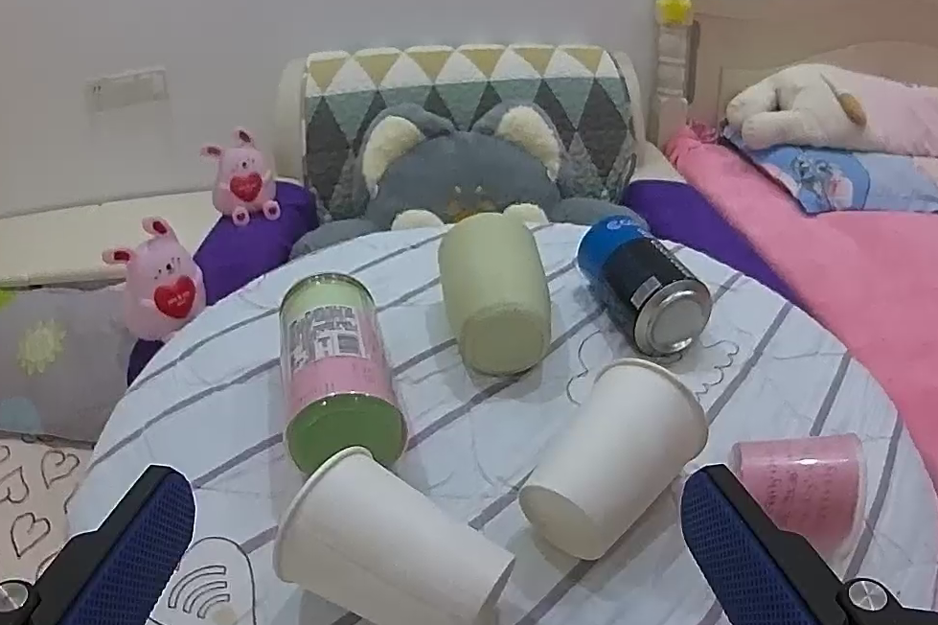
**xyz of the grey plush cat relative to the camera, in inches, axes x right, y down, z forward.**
(1.5, -8.9, 39.1)

